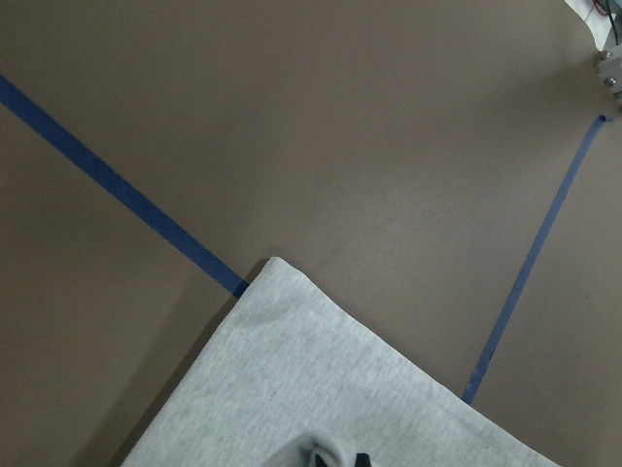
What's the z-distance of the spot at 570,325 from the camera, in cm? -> 36.9
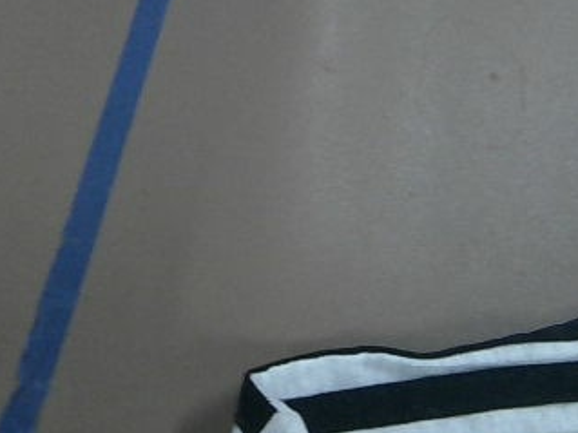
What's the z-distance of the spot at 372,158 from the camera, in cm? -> 27.5
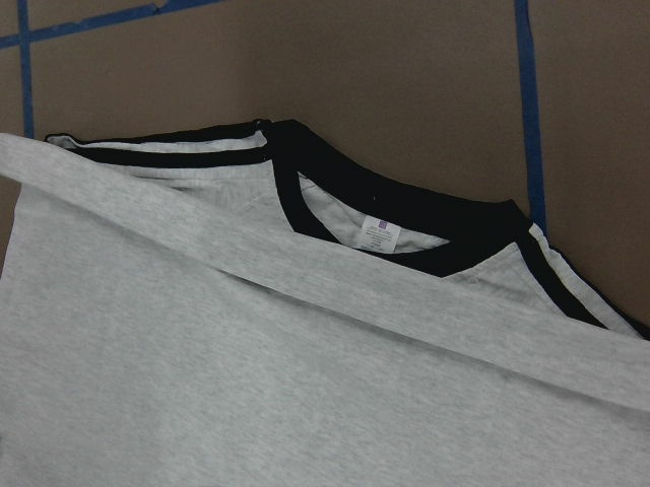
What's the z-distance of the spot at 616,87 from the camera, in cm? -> 29.3
